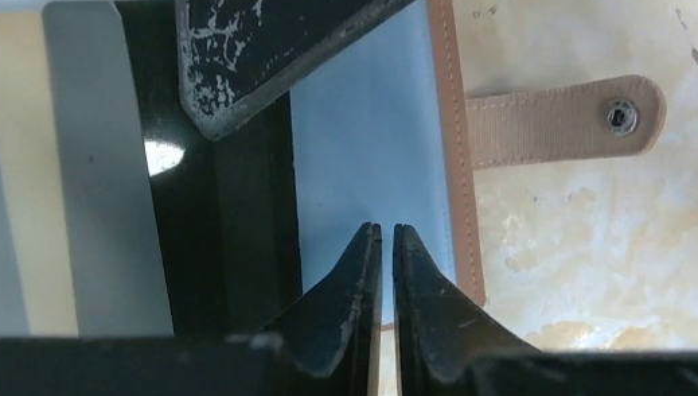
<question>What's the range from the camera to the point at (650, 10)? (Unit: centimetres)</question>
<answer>Maybe 17.7 cm.</answer>
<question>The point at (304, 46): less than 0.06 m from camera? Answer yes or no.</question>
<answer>no</answer>
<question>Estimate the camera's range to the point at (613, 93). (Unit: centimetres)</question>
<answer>Close to 14.8 cm.</answer>
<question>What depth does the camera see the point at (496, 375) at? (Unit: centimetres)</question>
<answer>It's about 3.4 cm away.</answer>
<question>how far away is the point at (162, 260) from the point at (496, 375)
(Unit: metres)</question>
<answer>~0.124 m</answer>
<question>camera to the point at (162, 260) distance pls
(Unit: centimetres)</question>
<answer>It's roughly 14.6 cm from the lens.</answer>
